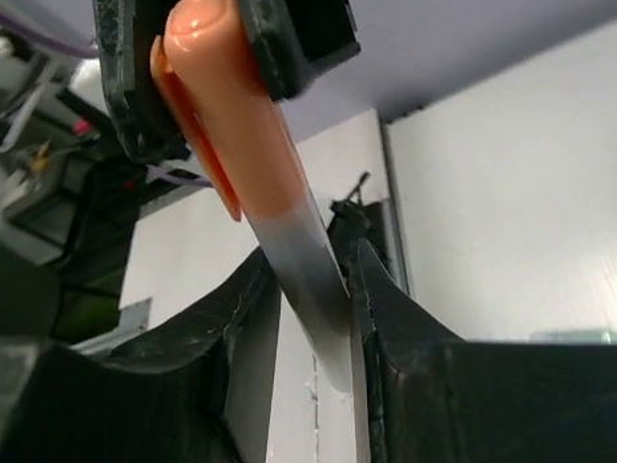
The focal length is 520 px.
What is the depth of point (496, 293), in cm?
63.7
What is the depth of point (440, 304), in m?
0.67
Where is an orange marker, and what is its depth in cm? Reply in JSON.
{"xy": [205, 71], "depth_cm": 9.1}
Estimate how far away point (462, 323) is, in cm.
64.0
